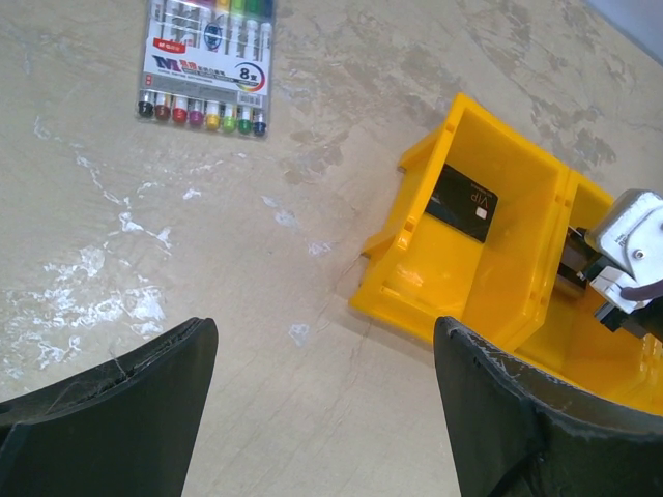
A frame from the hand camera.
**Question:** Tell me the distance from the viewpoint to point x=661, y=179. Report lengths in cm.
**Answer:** 52.5 centimetres

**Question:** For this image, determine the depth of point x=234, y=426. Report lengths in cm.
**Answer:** 31.5 centimetres

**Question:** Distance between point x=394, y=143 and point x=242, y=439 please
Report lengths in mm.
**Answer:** 277 millimetres

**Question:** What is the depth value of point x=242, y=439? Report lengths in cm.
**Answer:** 31.5 centimetres

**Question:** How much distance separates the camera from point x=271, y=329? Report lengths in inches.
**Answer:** 13.3 inches

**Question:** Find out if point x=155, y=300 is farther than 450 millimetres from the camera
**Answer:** no

